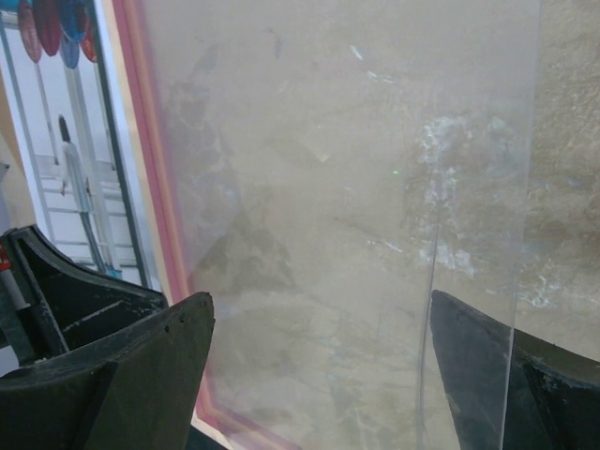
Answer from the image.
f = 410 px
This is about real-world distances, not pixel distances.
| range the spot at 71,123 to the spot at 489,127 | 0.41 metres |
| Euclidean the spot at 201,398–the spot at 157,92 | 0.28 metres |
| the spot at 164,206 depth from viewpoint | 0.36 metres |
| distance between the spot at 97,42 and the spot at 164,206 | 0.15 metres |
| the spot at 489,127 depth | 0.17 metres |
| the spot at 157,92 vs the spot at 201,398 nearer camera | the spot at 157,92 |
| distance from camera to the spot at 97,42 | 0.35 metres |
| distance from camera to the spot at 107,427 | 0.08 metres |
